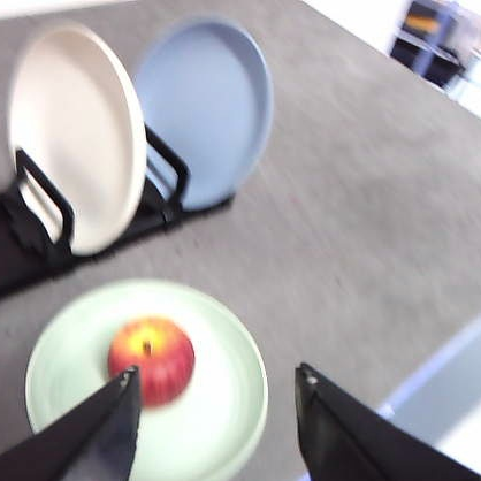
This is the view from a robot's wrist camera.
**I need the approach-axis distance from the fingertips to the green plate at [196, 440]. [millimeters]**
roughly 243 millimeters

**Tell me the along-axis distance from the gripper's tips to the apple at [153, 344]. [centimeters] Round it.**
roughly 25 centimeters

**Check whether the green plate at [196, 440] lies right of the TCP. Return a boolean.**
false

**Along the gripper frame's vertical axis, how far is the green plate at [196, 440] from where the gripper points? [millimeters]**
down 207 millimeters

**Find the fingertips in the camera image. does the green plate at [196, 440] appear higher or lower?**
lower

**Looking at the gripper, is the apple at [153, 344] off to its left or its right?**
left

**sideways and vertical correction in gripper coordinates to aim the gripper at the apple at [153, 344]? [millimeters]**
left 52 millimeters; down 124 millimeters

